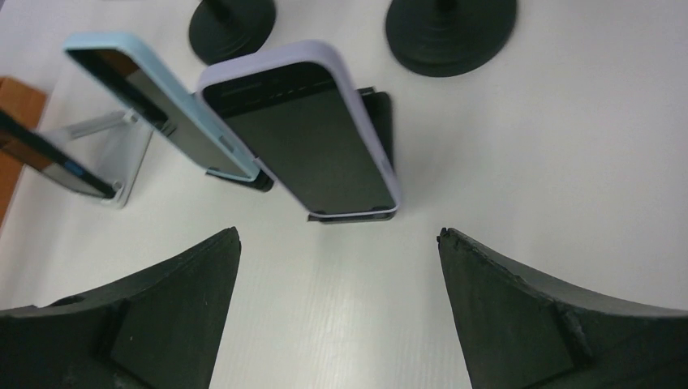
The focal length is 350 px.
How far does the light blue case at 122,42 sit to either side of the jaws? Measure in mm.

left: 121

Distance between end-effector fingertips and the small black stand at 376,99? Measure in mm. Leave out the unit.

193

Tell me how far into the scene the light blue case at 122,42 sits, measured from the camera. Measure in mm. Leave out the unit.

193

